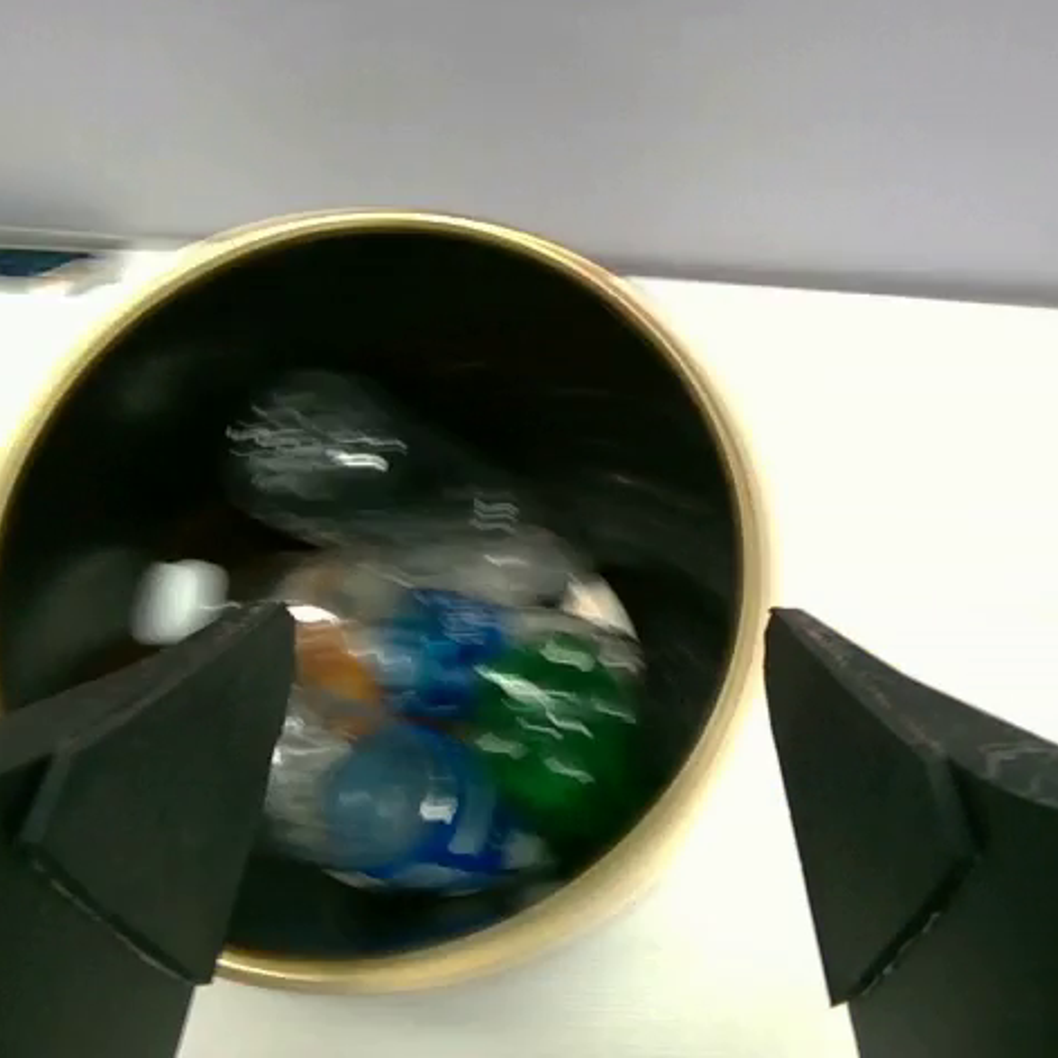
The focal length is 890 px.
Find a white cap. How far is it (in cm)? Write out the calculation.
Position in the image: (185, 598)
Opposite edges: (133, 606), (225, 598)
Apparent size = sqrt((225 - 133)^2 + (606 - 598)^2) = 92 px
Actual size ≈ 3.3 cm
Depth = focal length * actual size / apparent size = 890 * 3.3 / 92 = 31.9 cm
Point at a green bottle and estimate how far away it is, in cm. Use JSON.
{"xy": [569, 710], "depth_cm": 29.8}
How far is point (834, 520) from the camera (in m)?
0.533
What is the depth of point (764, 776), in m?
0.480
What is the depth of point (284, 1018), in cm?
43.0
